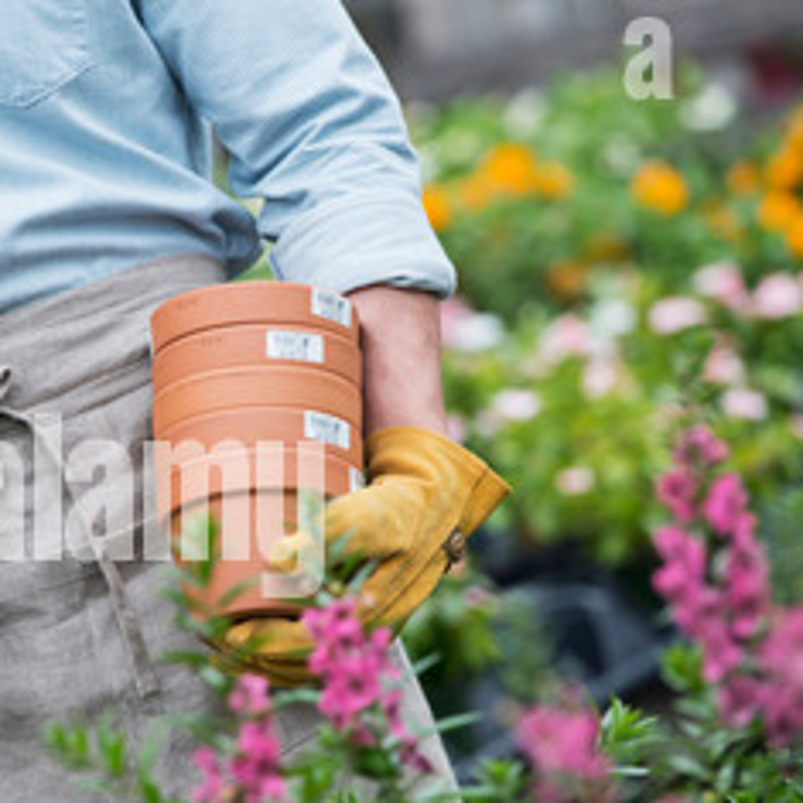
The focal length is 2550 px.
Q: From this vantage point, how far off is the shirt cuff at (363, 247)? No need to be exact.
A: roughly 1.8 m
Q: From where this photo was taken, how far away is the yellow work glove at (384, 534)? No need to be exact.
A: roughly 1.7 m
